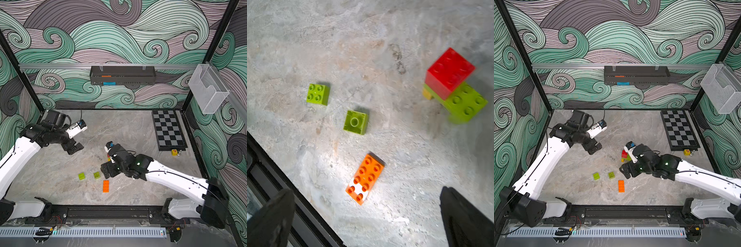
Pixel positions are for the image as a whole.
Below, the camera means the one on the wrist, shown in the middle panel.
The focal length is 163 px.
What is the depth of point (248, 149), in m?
0.317
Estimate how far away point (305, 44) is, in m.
0.328
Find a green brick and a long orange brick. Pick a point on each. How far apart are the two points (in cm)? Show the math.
Green brick: at (355, 122), depth ≈ 26.1 cm
Long orange brick: at (365, 178), depth ≈ 24.8 cm
Difference in the image plane ≈ 7.9 cm
Depth difference = 26.1 - 24.8 = 1.3 cm
Total distance = √(difference in the image plane² + depth difference²) = √(7.9² + 1.3²) = 8.0 cm
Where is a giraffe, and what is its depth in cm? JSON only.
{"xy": [451, 83], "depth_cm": 15.4}
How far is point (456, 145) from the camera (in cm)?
22.9
